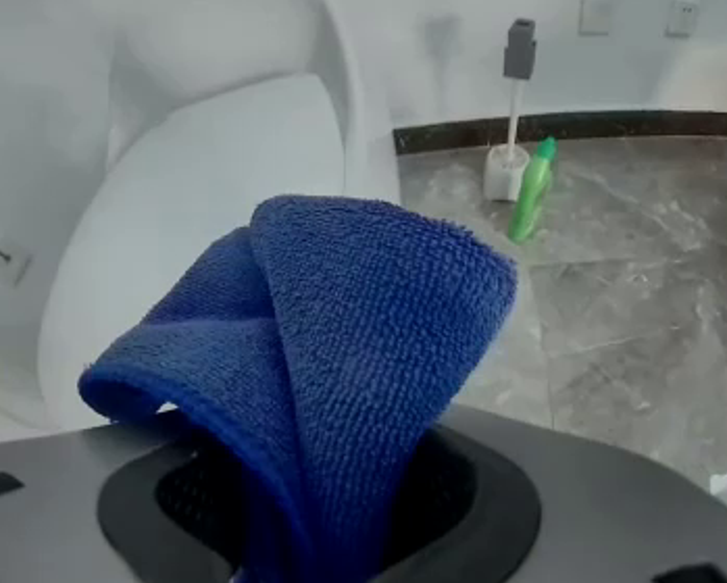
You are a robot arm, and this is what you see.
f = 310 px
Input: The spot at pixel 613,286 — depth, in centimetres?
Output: Around 58.5 centimetres.
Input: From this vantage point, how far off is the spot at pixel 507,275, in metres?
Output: The camera is 0.073 metres from the spot at pixel 507,275.
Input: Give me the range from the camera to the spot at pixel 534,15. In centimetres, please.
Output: Its depth is about 49.9 centimetres.
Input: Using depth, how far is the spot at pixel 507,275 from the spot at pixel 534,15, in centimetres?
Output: Around 80.8 centimetres.
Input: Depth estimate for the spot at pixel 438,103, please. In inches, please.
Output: Roughly 28.5 inches from the viewpoint.
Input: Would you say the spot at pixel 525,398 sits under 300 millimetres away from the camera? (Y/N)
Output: N.
